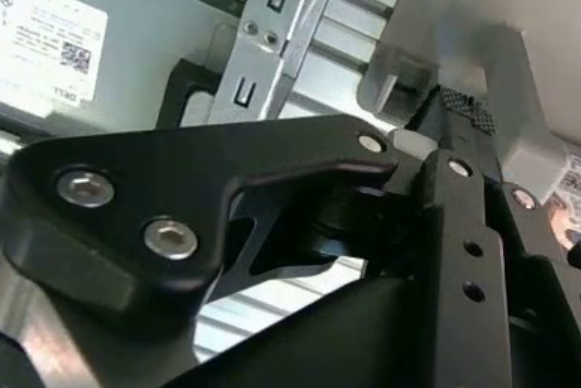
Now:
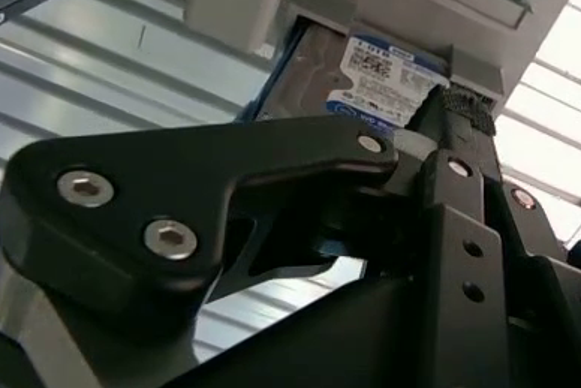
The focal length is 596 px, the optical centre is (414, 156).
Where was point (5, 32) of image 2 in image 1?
hidden
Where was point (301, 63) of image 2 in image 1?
hidden
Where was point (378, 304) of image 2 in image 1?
on the gripper
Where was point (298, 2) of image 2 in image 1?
hidden
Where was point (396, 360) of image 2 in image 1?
on the gripper
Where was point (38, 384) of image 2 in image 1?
on the gripper
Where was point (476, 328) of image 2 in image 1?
on the gripper
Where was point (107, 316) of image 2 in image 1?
on the gripper
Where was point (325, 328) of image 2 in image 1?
on the gripper
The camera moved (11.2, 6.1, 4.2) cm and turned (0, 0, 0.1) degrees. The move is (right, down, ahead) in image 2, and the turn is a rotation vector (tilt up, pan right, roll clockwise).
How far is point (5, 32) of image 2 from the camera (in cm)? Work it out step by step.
Same point in image 1: hidden, so can't triangulate
Estimated depth ≈ 37.0 cm
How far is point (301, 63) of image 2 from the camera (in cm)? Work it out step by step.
Same point in image 1: hidden, so can't triangulate
Estimated depth ≈ 27.4 cm
